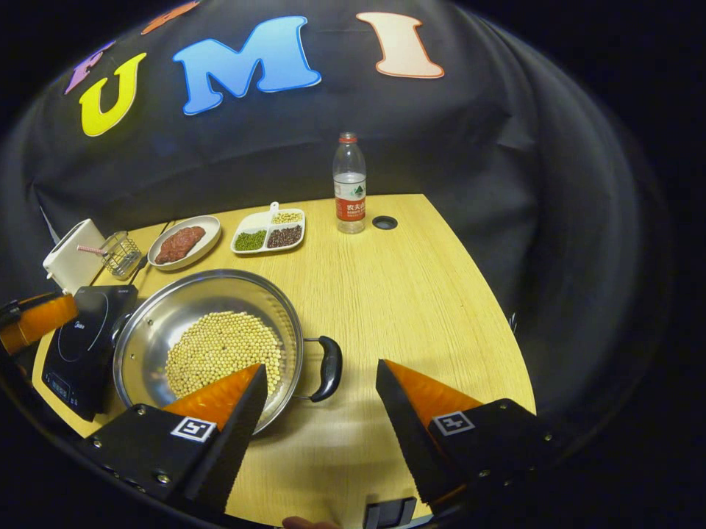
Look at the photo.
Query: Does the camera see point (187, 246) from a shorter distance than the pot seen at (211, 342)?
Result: no
